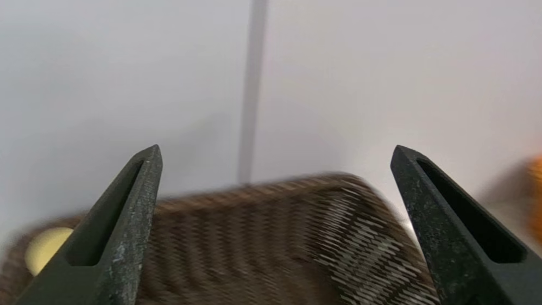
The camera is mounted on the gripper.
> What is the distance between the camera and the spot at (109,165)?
23.9 cm, roughly.
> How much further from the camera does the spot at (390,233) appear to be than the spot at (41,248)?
The spot at (390,233) is farther by 5.7 cm.
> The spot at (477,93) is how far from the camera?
31.8 cm from the camera.
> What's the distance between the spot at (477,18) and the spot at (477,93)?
About 7.8 cm.
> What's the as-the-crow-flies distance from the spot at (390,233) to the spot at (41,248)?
Estimated: 26.2 cm.
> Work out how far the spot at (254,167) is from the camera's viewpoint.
28.9 cm or so.
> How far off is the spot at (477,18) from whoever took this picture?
The camera is 26.3 cm from the spot at (477,18).
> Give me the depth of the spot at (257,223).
Roughly 31.4 cm from the viewpoint.
